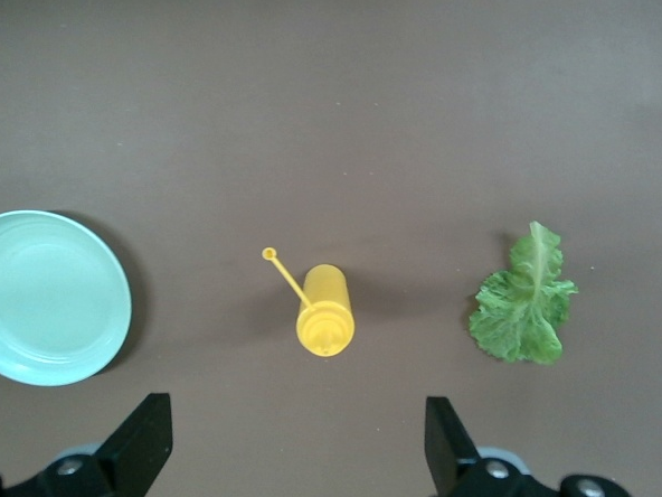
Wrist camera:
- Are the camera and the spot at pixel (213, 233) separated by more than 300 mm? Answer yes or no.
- Yes
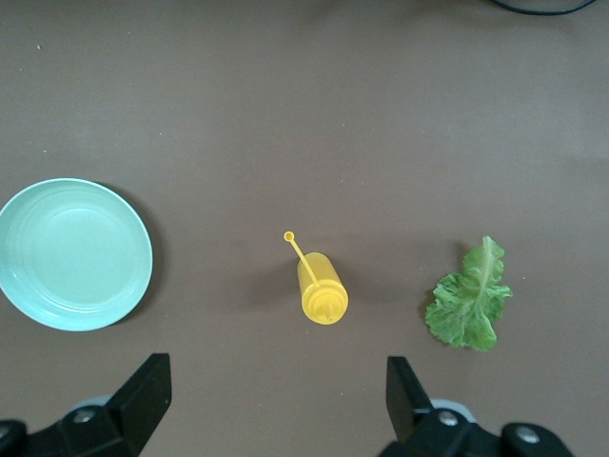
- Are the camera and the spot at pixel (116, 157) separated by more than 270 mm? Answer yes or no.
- Yes
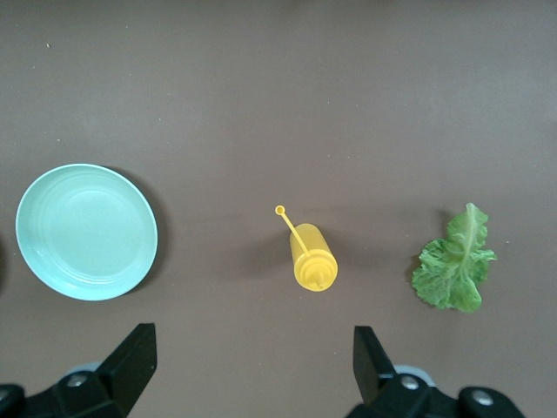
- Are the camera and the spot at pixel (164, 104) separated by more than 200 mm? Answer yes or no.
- Yes
